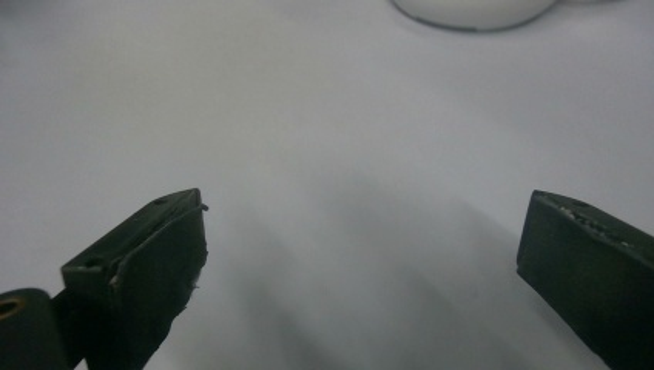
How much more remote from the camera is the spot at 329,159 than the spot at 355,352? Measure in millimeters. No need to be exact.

50 millimeters.

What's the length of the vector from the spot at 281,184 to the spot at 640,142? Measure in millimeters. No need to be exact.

169 millimeters.

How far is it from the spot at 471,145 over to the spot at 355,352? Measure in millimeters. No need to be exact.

108 millimeters.

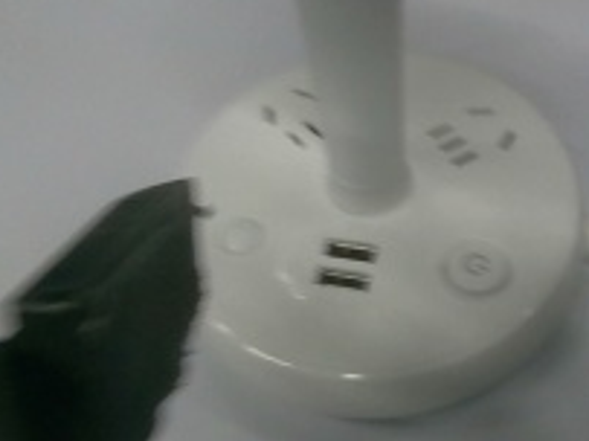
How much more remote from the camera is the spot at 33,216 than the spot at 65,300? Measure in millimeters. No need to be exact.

164 millimeters.

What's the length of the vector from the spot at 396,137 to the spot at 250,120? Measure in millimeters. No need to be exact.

60 millimeters.

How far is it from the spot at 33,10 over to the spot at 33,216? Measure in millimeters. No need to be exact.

128 millimeters.

